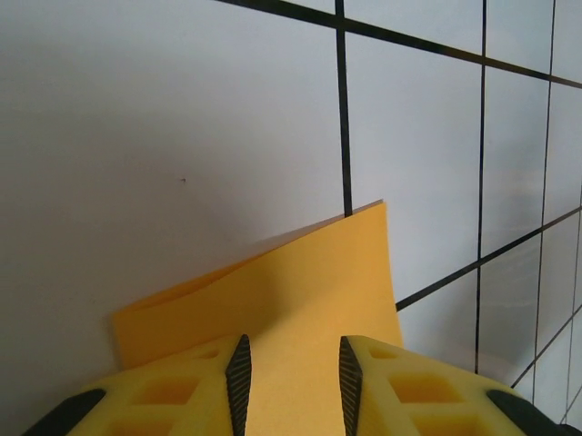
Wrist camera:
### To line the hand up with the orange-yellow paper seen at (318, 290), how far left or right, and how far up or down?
Right 0.8 cm; up 0.3 cm

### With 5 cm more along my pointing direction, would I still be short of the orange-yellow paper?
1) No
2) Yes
1

